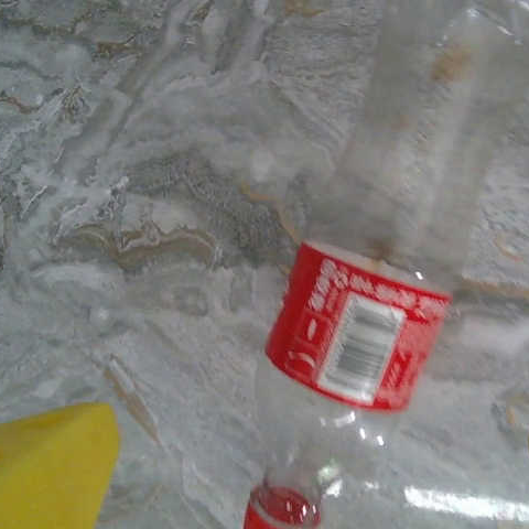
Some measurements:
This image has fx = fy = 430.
Would panning the wrist camera slightly right bring the red label at (354, 333) nearer the image centre?
Answer: yes
Suppose the lens faces south horizontally: is the red label at (354, 333) more to the west or east of the image centre?
Answer: west
Suppose the image is mirrored top-to-bottom; is the small red cap at (285, 506) then positioned lower in it than the bottle at (317, 408)?
Answer: no
